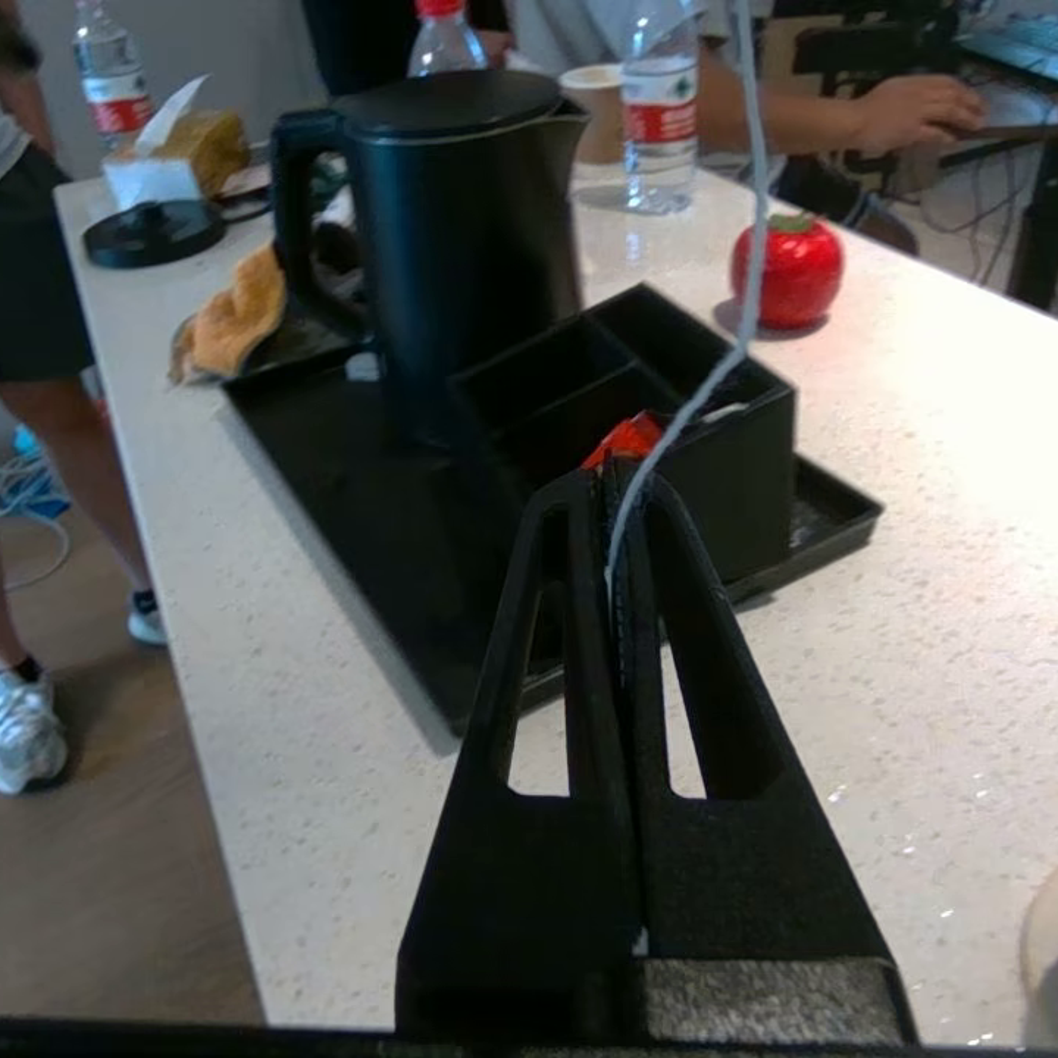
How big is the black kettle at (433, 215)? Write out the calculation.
Physical size: about 20.6 cm
Opposite edges: (426, 78), (445, 445)
Size in the image = sqrt((445 - 426)^2 + (445 - 78)^2) = 367 px
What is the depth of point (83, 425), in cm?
151.4
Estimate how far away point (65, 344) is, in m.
1.324
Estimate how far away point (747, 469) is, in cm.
40.4
